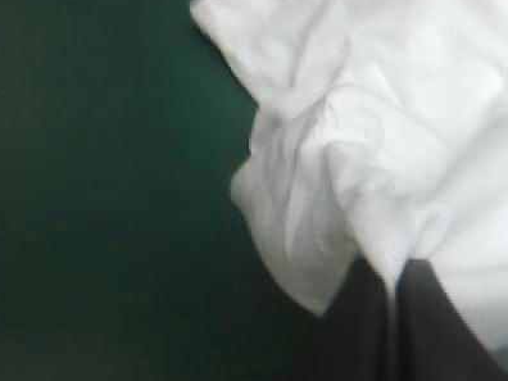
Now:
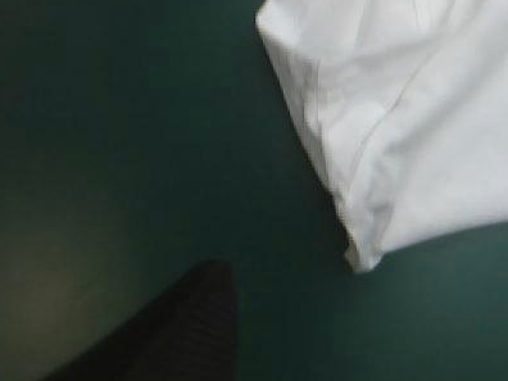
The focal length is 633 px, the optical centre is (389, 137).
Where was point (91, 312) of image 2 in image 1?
out of view
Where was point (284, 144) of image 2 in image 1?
out of view
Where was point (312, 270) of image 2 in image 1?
out of view
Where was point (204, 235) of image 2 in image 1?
out of view
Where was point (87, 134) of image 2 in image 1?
out of view
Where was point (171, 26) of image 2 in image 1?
out of view
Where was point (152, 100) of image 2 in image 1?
out of view
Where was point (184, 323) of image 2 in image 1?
on the gripper
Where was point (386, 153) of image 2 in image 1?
out of view
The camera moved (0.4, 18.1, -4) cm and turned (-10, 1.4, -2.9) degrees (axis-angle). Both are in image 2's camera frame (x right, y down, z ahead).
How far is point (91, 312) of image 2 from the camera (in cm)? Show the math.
Match in image 1: out of view, so can't triangulate
Depth ≈ 29.3 cm
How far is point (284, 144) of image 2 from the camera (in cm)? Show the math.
Match in image 1: out of view, so can't triangulate
Depth ≈ 31.1 cm
